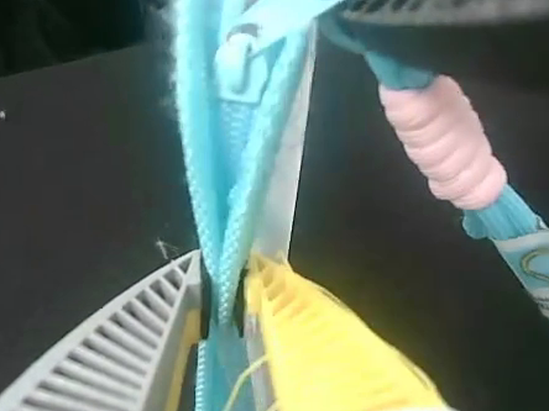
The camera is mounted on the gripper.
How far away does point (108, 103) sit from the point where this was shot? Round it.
It's about 0.46 m away.
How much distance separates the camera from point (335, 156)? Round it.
0.40 m.
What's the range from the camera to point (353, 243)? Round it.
The depth is 0.35 m.
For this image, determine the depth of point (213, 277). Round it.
0.13 m or so.
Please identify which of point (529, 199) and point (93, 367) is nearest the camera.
Closer: point (93, 367)
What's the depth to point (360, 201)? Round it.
Its depth is about 0.37 m.
